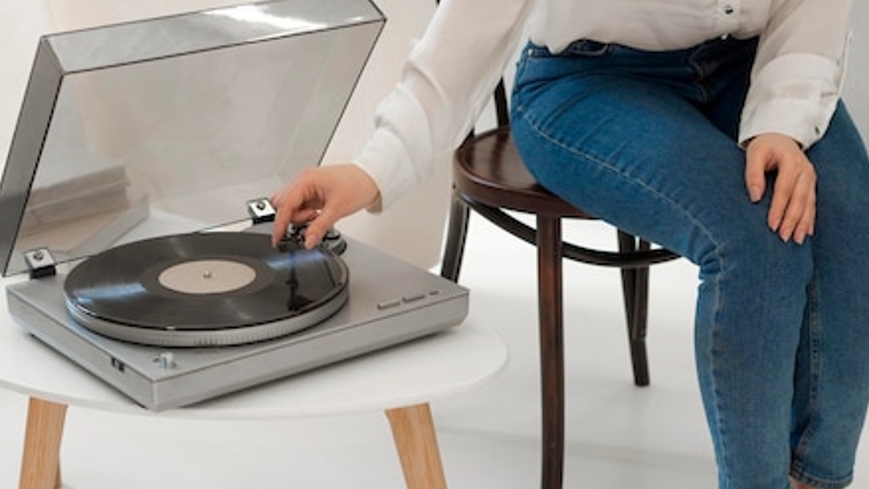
Relative to the camera, the white round table @ [319, 392] sits at a depth of 2.37 m.
The vinyl record @ [204, 290] lies at roughly 2.48 m from the camera.
The distance from the camera to the turntable lid @ [173, 123] comes out to 2.54 m.
As far as I can tell, the point at [129, 210] is 2.63 m from the camera.
The turntable @ [194, 202] has a depth from the camera of 2.69 m.
From where the picture was taken, the point at [822, 343] is about 2.63 m away.
As the crow flies, the vinyl record @ [204, 290] to the turntable @ [194, 202] is 0.23 m.
The distance of the white round table @ [319, 392] from the turntable lid @ [173, 123] is about 0.38 m.
